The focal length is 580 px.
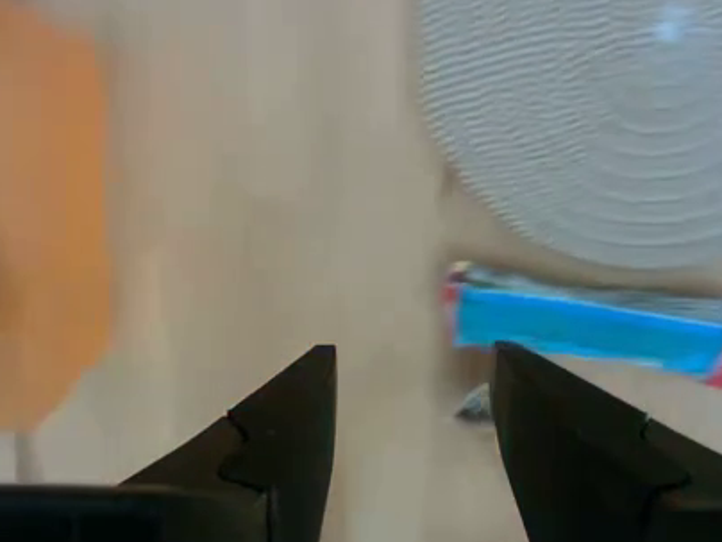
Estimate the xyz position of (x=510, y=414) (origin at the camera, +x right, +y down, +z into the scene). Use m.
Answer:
(0.024, 0.023, 0.096)

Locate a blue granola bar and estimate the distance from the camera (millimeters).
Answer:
(597, 324), 269 millimeters

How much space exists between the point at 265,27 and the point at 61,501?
0.273m

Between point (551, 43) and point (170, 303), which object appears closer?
point (551, 43)

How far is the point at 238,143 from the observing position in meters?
0.286

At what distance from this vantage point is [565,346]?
0.275 m

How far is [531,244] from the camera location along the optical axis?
280 mm

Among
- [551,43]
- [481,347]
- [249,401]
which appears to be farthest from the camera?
[481,347]

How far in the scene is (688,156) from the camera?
0.848ft

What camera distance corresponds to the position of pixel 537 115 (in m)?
0.261

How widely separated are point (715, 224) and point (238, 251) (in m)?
0.227

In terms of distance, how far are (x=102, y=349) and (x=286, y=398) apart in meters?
0.270

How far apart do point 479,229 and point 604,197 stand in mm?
58

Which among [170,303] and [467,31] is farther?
[170,303]

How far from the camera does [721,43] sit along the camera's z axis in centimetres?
24.7

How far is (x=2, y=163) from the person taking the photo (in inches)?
11.65

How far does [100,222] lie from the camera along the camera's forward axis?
0.300 metres

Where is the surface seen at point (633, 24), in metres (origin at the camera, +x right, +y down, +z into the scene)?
(0.116, -0.106, 0.248)
